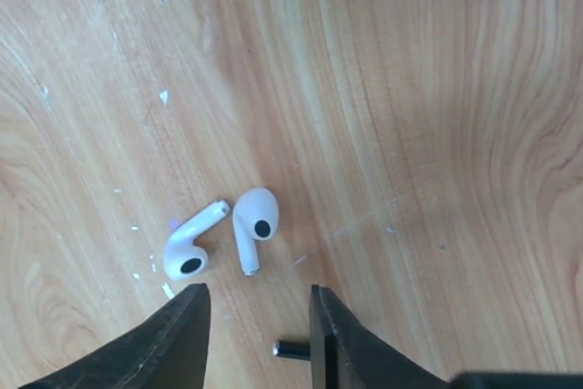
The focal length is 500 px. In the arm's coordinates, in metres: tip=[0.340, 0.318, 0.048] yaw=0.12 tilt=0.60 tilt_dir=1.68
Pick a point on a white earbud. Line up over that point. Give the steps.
White earbud: at (185, 257)
Going straight down, the gripper lands at: (258, 264)
Offset right in the image ≈ -0.026 m
Offset up in the image ≈ 0.003 m
Image right, in the arm's axes = (cos(yaw), sin(yaw)) = (cos(0.12), sin(0.12)) = (0.993, 0.120)
Image up, in the arm's axes = (-sin(yaw), cos(yaw)) = (-0.120, 0.993)
Move = offset right · image right + offset up · image up = -0.026 · (0.993, 0.120) + 0.003 · (-0.120, 0.993) = (-0.026, 0.000) m
Target = tip + move = (0.340, 0.318) + (-0.026, 0.000) = (0.314, 0.318) m
Distance to move = √((-0.026)² + 0.000²) = 0.026 m
Lined up already (within 0.02 m)? 0.026 ≥ 0.02, so no
